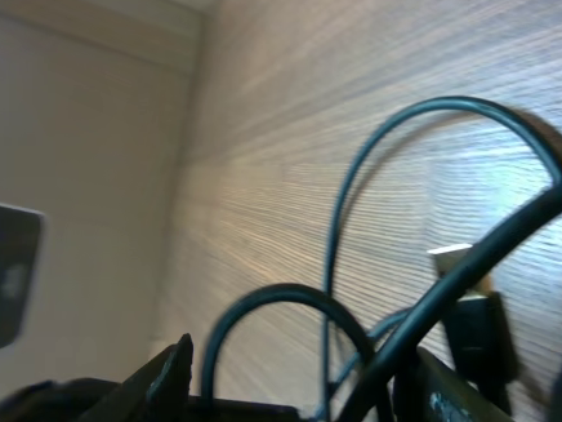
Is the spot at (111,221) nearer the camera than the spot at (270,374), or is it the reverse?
spot at (270,374)
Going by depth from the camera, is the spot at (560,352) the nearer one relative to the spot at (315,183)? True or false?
true
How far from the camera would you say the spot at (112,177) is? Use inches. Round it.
28
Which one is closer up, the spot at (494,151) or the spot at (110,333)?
spot at (494,151)
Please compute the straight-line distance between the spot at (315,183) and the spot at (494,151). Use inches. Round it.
6
